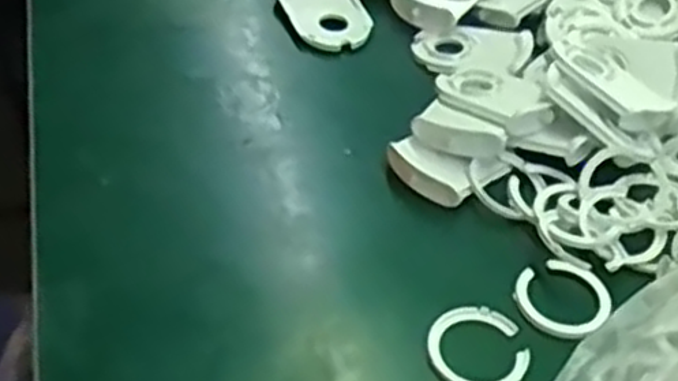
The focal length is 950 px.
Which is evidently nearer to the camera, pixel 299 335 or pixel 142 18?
pixel 299 335

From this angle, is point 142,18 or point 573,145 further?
point 142,18

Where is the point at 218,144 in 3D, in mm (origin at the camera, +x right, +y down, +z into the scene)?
(-75, -29, 594)

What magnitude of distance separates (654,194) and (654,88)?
79 mm

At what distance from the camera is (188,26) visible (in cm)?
69.3

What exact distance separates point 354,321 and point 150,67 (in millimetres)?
258

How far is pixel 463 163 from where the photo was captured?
1.905 feet

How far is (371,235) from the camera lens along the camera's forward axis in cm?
55.1

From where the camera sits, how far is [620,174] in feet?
1.921

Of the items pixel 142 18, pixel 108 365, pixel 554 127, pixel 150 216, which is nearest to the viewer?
pixel 108 365

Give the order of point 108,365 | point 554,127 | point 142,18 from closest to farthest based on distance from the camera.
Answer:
point 108,365 → point 554,127 → point 142,18

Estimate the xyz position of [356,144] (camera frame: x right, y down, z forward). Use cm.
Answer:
(1.2, -3.0, 61.0)

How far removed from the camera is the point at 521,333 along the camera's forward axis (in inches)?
19.71

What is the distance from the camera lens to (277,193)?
1.850 feet

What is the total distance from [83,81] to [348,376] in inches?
11.24

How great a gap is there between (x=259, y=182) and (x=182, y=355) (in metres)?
0.128

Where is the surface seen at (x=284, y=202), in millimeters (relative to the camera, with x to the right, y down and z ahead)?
(-32, 7, 558)

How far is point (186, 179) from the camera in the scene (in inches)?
22.38

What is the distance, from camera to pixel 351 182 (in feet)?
1.926

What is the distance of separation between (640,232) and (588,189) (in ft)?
0.129

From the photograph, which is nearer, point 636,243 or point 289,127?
point 636,243

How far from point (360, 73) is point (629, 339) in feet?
1.004

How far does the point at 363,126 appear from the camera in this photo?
620mm
